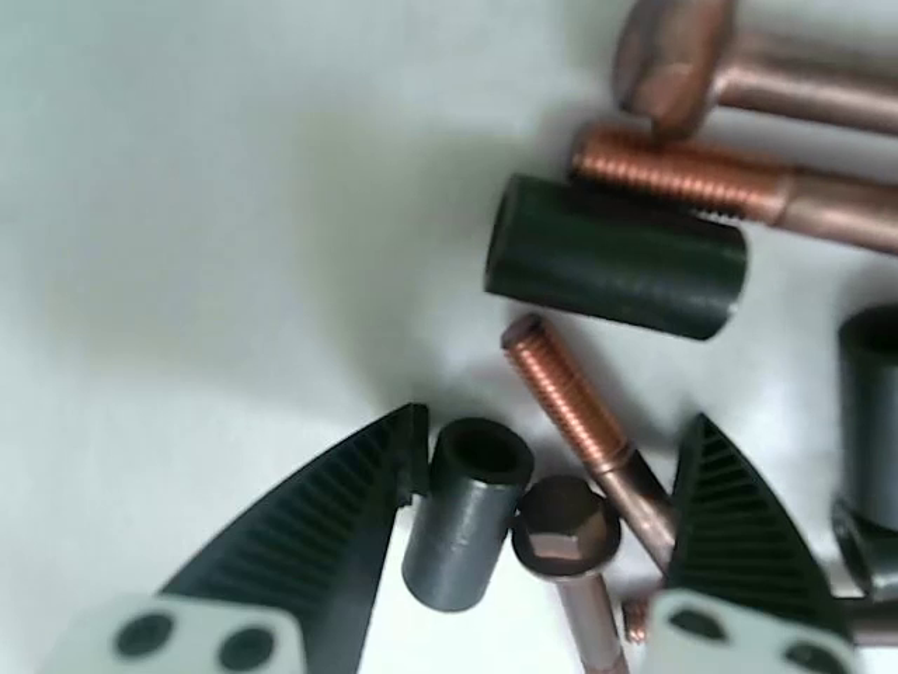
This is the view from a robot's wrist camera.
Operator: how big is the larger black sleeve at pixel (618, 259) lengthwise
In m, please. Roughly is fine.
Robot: Around 0.04 m long.
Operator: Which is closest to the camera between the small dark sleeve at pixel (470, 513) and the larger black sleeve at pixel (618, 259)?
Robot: The larger black sleeve is nearer the lens.
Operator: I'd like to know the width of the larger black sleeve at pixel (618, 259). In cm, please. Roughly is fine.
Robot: My estimate is 2 cm.
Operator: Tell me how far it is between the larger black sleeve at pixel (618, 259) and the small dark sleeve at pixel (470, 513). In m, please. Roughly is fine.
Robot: About 0.06 m apart.
